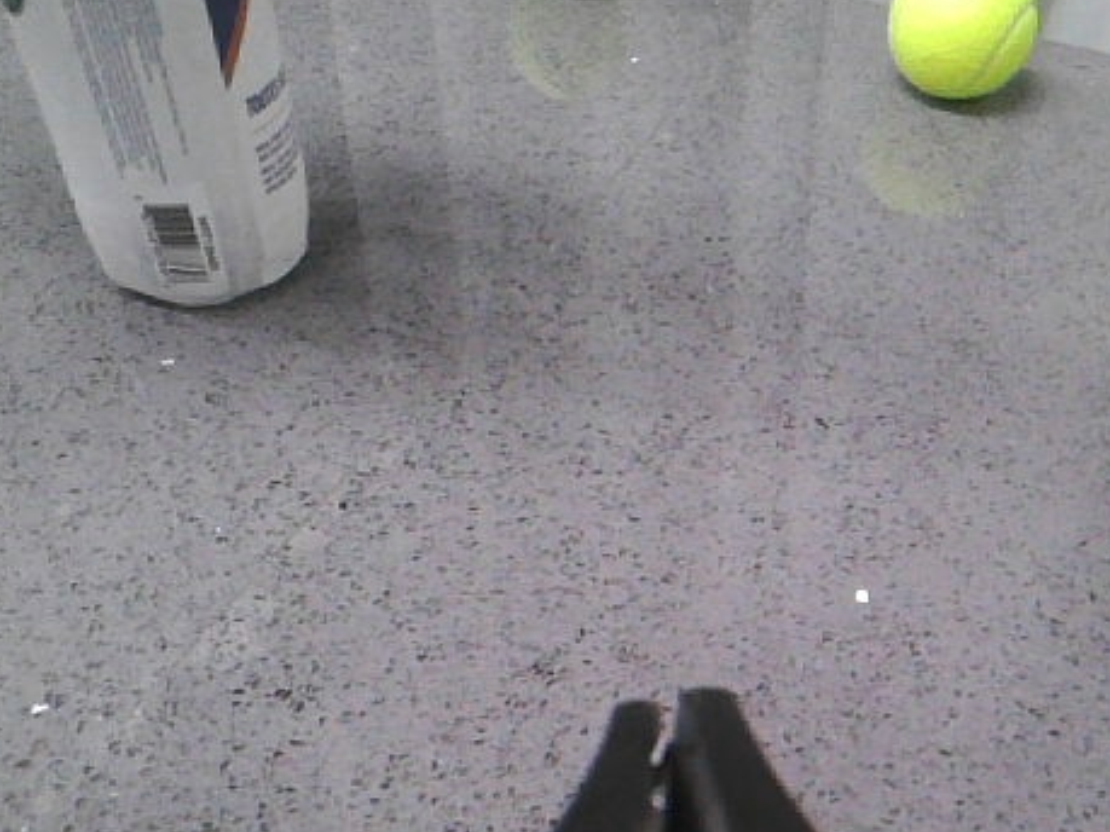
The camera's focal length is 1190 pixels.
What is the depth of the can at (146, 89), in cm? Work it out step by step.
Real size ≈ 7.3 cm
Endpoints: (45, 123), (281, 46)
Apparent size = √((281 - 45)² + (123 - 46)²) = 248 px
Distance = focal length × real size / apparent size = 1190 × 7.3 / 248 = 35.0 cm
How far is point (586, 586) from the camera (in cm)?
32.7
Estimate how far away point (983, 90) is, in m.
0.555
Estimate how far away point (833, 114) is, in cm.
55.1
